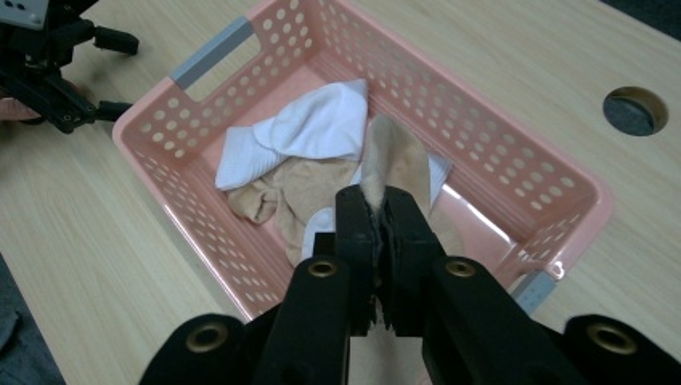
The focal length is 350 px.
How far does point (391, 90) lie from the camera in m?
0.314

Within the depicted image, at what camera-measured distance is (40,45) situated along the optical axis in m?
0.301

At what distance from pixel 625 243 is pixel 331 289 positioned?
0.301m

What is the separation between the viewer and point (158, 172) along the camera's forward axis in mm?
279

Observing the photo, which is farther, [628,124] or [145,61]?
[145,61]

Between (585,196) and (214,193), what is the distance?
0.294m

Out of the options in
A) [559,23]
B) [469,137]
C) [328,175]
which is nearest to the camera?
[469,137]

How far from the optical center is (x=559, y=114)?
30.7 cm

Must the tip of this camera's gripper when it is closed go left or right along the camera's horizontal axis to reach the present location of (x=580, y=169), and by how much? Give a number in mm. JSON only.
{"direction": "right", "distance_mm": 137}

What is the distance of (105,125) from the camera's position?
376 millimetres

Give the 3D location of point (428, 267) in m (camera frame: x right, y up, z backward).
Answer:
(0.020, -0.017, -0.080)

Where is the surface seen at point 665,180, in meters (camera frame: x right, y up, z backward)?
(0.262, 0.010, -0.277)

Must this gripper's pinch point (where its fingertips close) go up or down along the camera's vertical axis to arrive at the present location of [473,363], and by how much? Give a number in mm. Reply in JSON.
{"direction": "down", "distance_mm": 19}

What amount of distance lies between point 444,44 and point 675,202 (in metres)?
0.235

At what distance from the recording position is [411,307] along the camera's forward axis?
0.081 meters

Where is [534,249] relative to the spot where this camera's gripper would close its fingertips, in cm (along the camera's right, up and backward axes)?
(12.2, -2.9, -12.0)

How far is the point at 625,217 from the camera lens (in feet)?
0.897

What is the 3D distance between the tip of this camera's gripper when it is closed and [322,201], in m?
0.177

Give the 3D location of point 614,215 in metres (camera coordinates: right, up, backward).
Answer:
(0.219, -0.018, -0.275)

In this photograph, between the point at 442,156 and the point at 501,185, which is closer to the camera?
the point at 501,185

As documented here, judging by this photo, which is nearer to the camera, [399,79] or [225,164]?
[399,79]

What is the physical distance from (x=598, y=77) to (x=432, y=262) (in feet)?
1.116

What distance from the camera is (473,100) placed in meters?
0.237

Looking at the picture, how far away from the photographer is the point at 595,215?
199mm

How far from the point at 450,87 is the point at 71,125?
1.097ft

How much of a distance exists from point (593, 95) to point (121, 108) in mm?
444

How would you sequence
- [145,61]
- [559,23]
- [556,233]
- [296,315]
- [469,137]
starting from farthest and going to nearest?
[145,61]
[559,23]
[469,137]
[556,233]
[296,315]
